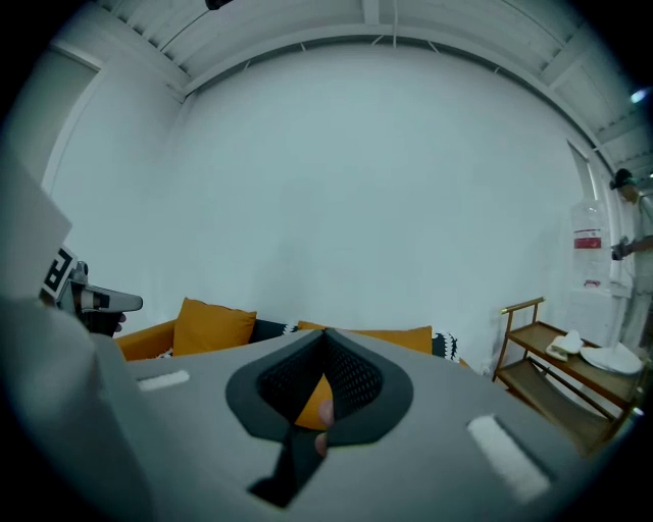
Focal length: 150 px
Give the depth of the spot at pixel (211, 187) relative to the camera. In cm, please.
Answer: 78.6
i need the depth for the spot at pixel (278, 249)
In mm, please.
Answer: 699
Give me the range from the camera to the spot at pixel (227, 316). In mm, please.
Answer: 600
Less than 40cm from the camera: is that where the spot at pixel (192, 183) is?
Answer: nope
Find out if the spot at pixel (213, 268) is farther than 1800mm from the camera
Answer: nope
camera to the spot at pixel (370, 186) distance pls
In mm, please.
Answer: 622
